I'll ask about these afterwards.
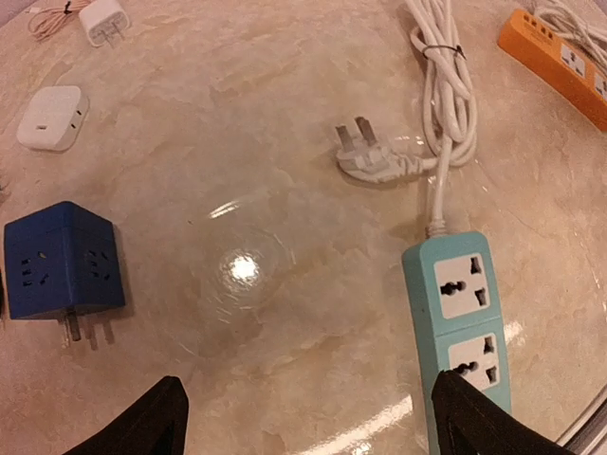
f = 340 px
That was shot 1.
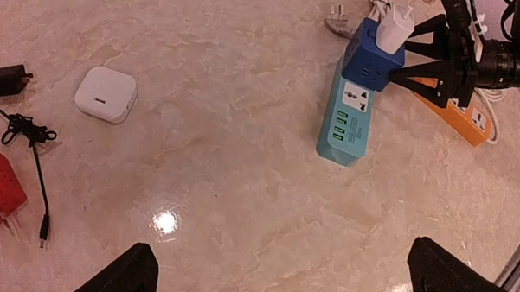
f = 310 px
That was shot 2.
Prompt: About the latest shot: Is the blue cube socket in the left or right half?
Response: Right

